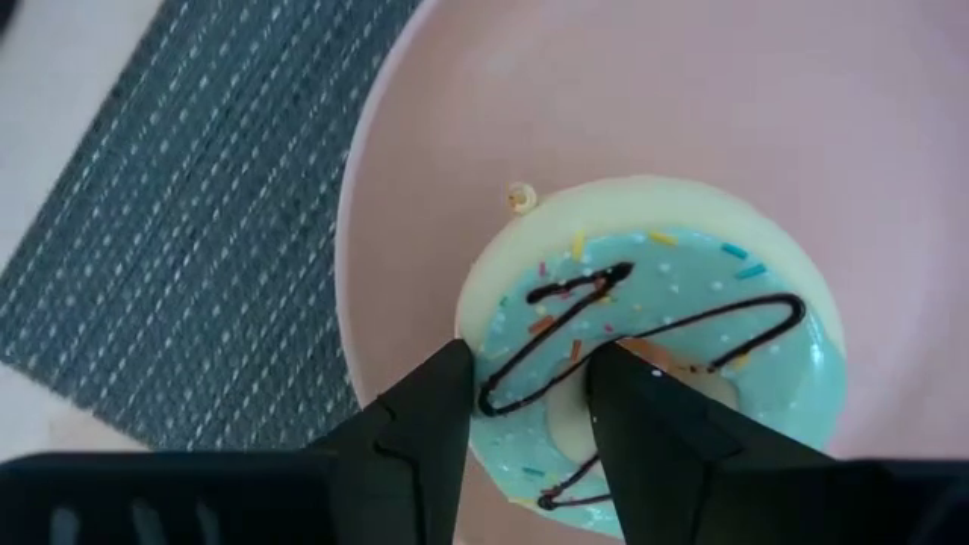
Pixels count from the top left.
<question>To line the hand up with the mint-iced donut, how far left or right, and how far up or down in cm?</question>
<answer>The move is 1.8 cm to the right and 2.8 cm up.</answer>
